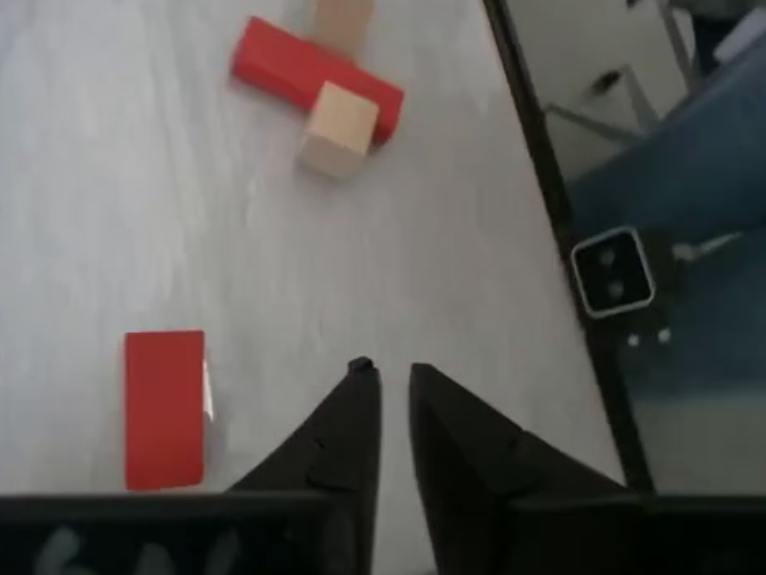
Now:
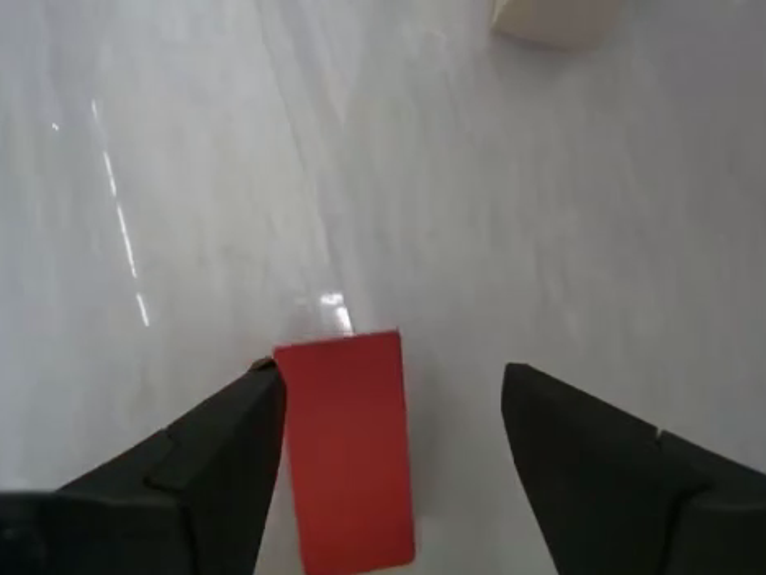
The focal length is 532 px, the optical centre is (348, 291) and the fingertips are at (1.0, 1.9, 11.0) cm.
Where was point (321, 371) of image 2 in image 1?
[153, 352]
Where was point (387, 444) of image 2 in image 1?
[189, 403]
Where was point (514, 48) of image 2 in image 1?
[308, 174]
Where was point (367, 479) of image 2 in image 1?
[174, 421]
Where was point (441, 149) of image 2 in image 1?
[252, 233]
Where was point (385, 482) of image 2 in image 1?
[185, 424]
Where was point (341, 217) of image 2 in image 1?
[182, 270]
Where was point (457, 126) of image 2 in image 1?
[265, 219]
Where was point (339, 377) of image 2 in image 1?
[165, 360]
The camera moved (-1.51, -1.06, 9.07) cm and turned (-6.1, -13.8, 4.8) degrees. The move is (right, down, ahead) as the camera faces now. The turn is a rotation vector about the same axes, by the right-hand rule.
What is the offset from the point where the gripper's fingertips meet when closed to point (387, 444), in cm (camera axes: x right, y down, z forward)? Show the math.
Same point in image 1: (189, 403)
Lens distortion: small
With the camera's turn undone = (189, 403) rotated by (6.1, 13.8, -4.8) degrees = (330, 349)
Shift in y = 349 - 444 = -95 px
Pixels from centre = 349 - 291 = 58 px
Depth = (focal length × move down - pixels from centre × move ahead) / shift = (532 × (-1.06) - 58 × 9.07) / (-95) = (-563.92 - 526.06) / (-95) = -1089.98 / (-95) = 11.5 cm
Right of the camera = (x - centre x) × depth / focal length = (387 - 348) × 11.5 / 532 = 0.8 cm
Down from the camera = (y - centre y) × depth / focal length = (444 - 291) × 11.5 / 532 = 3.3 cm
Offset = (right, down, depth) - fingertips = (0.8, 3.3, 11.5) - (1.0, 1.9, 11.0) = (-0.2, 1.4, 0.5) cm
Between the fingers? maybe
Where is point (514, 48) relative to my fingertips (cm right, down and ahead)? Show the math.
Same point in image 1: (308, 174)
Lens distortion: small
With the camera's turn undone = (308, 174) rotated by (6.1, 13.8, -4.8) degrees = (425, 110)
Shift in x = 425 - 514 = -89 px
Pixels from centre = 425 - 348 = 77 px
Depth = (focal length × move right - pixels from centre × move ahead) / shift = (532 × (-1.51) - 77 × 9.07) / (-89) = (-803.32 - 698.39) / (-89) = -1501.71 / (-89) = 16.9 cm
Right of the camera = (x - centre x) × depth / focal length = (514 - 348) × 16.9 / 532 = 5.3 cm
Down from the camera = (y - centre y) × depth / focal length = (48 - 291) × 16.9 / 532 = -7.7 cm
Offset = (right, down, depth) - fingertips = (5.3, -7.7, 16.9) - (1.0, 1.9, 11.0) = (4.3, -9.6, 5.9) cm
Between the fingers? no
